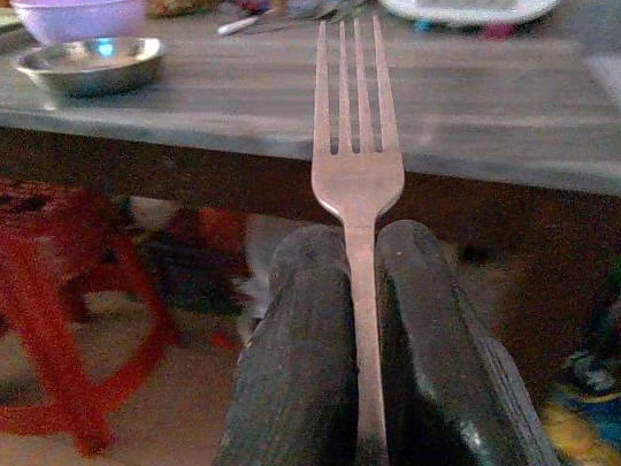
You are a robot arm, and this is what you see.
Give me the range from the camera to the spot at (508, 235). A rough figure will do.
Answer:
About 34 centimeters.
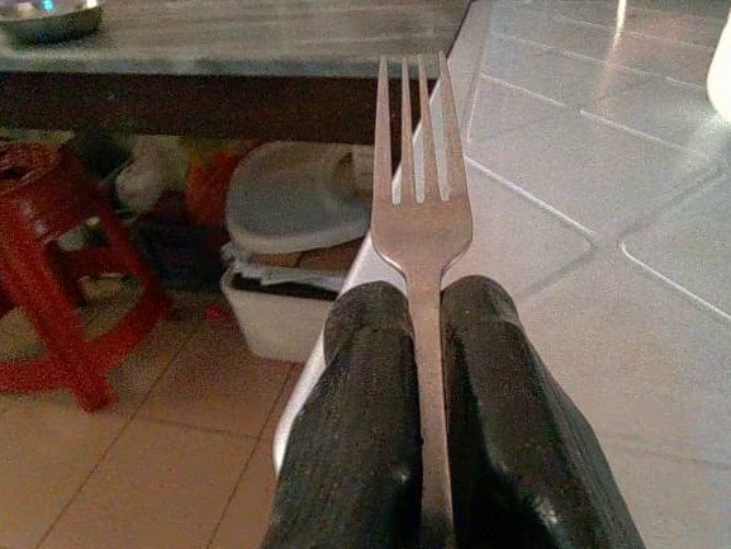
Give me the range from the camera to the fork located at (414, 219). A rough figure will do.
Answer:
About 12 centimeters.
